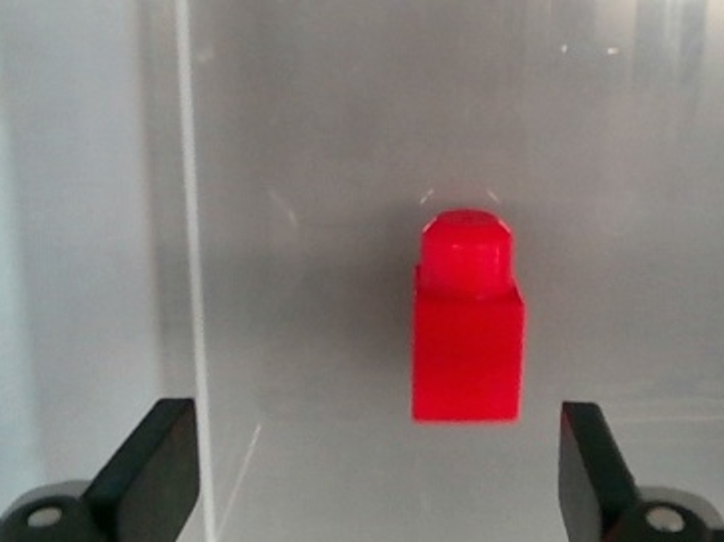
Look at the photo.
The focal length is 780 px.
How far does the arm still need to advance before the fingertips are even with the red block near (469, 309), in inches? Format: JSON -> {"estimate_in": 2.1}
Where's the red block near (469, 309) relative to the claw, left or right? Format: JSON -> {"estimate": "right"}
